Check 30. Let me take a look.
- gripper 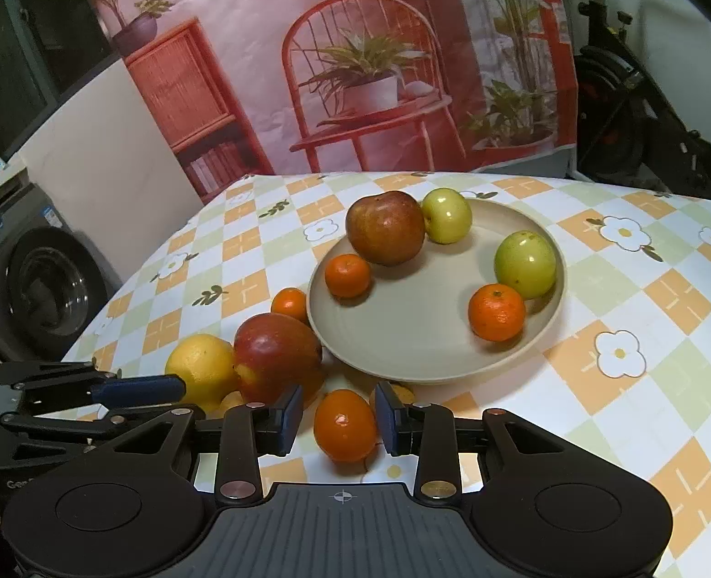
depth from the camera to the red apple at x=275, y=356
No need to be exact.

19 cm.

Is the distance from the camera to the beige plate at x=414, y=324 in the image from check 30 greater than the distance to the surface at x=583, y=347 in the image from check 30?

Yes.

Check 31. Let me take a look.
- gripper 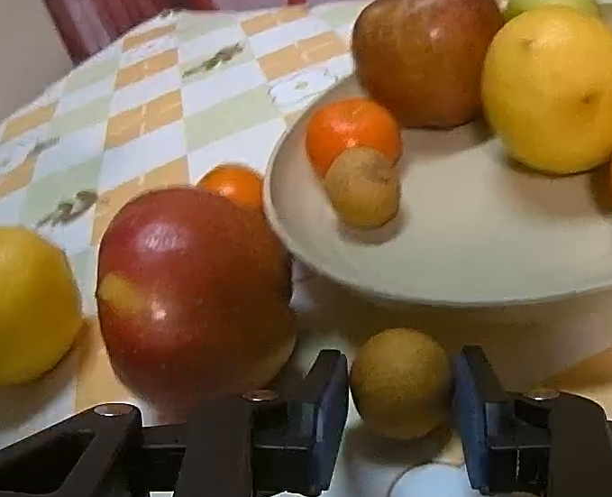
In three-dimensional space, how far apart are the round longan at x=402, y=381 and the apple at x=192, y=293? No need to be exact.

7 cm.

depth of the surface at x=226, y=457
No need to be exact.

8 cm.

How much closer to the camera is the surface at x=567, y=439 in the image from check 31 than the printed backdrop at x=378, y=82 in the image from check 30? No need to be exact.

68 cm.

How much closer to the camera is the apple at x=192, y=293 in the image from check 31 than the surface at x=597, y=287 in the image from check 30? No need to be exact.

4 cm.

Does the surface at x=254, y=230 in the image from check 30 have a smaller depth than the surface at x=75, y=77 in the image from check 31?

Yes.

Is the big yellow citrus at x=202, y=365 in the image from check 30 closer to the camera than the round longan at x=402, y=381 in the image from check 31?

No.

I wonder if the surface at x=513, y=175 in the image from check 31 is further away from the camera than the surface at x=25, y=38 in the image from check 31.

No.

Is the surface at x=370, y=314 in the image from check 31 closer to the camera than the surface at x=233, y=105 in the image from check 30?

Yes.

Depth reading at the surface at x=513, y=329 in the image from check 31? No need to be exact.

18 cm.

